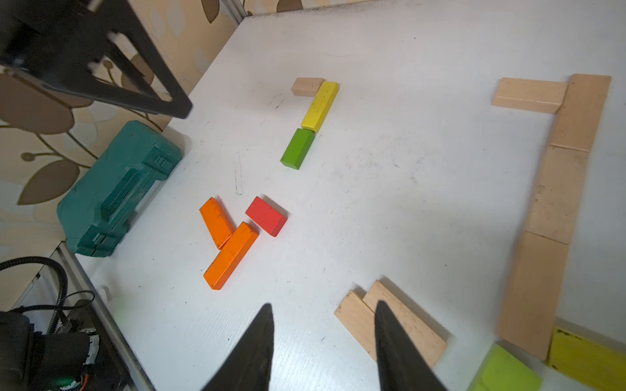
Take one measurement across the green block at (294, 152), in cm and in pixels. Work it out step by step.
True span ≈ 6.5 cm
Edge pixels: (288, 166), (307, 129)
Span in the image = √((307 − 288)² + (166 − 129)²) = 42 px
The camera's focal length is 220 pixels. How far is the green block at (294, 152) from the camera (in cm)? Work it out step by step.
Depth = focal length × true span / span in the image = 220 × 6.5 / 42 = 34.0 cm
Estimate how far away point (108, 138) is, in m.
0.52
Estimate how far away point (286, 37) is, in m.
0.51
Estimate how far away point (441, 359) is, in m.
0.20
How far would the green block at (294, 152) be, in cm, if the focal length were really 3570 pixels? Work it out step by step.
Depth = focal length × true span / span in the image = 3570 × 6.5 / 42 = 552.5 cm
